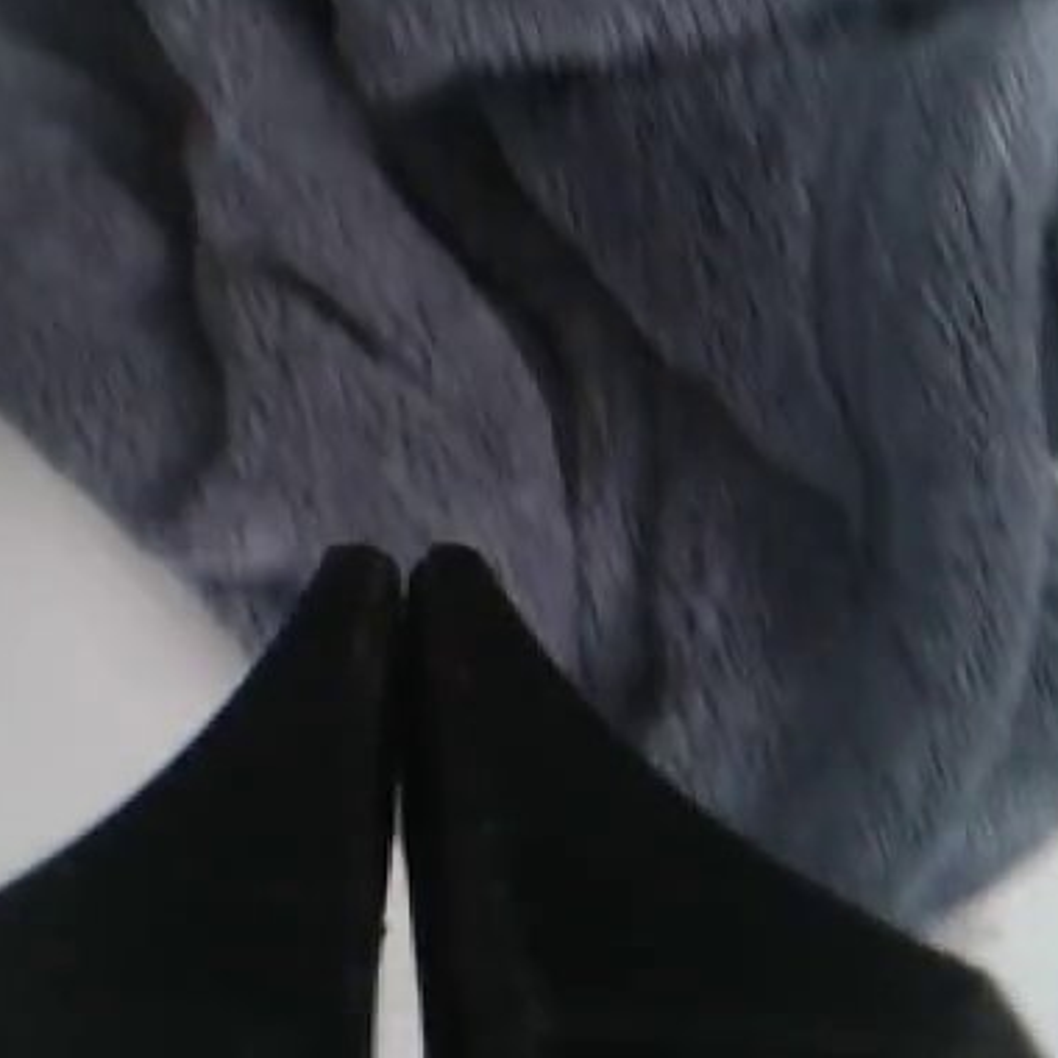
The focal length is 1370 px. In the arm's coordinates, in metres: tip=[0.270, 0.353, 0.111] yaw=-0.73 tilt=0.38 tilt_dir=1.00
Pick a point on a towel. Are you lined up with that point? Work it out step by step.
Towel: pixel (613, 143)
Going straight down, the gripper lands at: (422, 543)
Gap right in the picture ≈ 0.024 m
Gap up in the picture ≈ 0.060 m
Picture right, in the arm's axes = (cos(yaw), sin(yaw)) = (cos(-0.73), sin(-0.73)) = (0.745, -0.667)
Picture up, in the arm's axes = (-sin(yaw), cos(yaw)) = (0.667, 0.745)
Move = gap right × picture right + gap up × picture up = 0.024 × (0.745, -0.667) + 0.060 × (0.667, 0.745) = (0.058, 0.029) m
New position = tip + move = (0.270, 0.353) + (0.058, 0.029) = (0.328, 0.382) m
Length of the move = √(0.058² + 0.029²) = 0.065 m
Lined up (within 0.02 m)? 0.065 ≥ 0.02, so no
